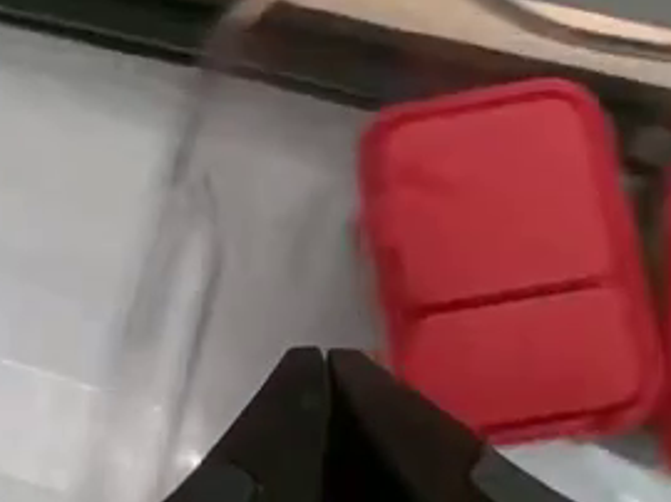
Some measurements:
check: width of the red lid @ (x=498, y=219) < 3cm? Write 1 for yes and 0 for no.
0
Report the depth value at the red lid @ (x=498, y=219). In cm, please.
That's 14.7cm.
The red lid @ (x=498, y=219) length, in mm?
Best guess, 65mm.
